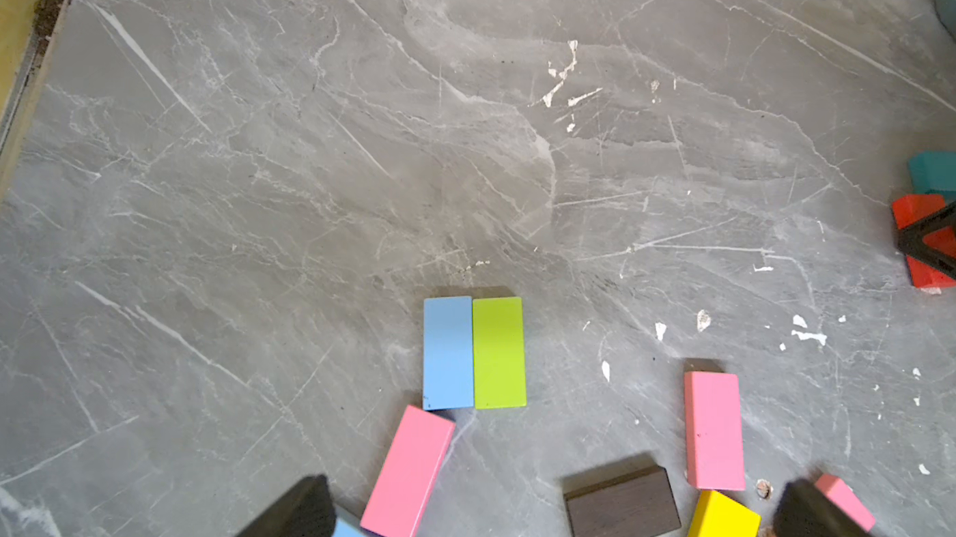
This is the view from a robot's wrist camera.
- Would you say the pink block at pixel <399, 501> is narrower than 6 cm?
A: Yes
B: No
- A: Yes
- The location of the pink block at pixel <399, 501>: how do I move the light blue block at pixel <448, 313> there, using the camera's left/right, up/down and forward/back?
A: right by 2.0 cm; up by 8.9 cm; back by 3.1 cm
B: left by 2.0 cm; down by 8.9 cm; back by 3.1 cm
C: right by 2.0 cm; down by 8.9 cm; back by 3.1 cm
D: left by 2.0 cm; up by 8.9 cm; back by 3.1 cm
- B: left by 2.0 cm; down by 8.9 cm; back by 3.1 cm
- width of the green block at pixel <498, 313> more than 1 cm?
A: Yes
B: No
- A: Yes
- To drag the green block at pixel <498, 313> across to the pink block at pixel <399, 501>, does it go up or down in the image?
A: up
B: down
- B: down
